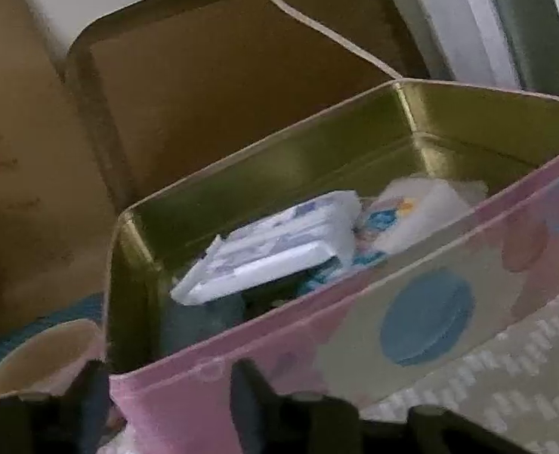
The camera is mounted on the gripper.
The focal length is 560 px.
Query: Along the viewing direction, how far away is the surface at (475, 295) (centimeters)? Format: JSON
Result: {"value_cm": 25.3}
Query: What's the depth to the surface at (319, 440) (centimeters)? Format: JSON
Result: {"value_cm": 8.3}
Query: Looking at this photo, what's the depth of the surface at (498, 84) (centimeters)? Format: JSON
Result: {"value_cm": 62.1}
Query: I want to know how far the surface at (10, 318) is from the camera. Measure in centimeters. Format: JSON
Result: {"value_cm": 60.5}
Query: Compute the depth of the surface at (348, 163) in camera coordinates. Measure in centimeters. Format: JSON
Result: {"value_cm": 54.5}
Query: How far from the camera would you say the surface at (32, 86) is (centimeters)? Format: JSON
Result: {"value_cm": 54.9}
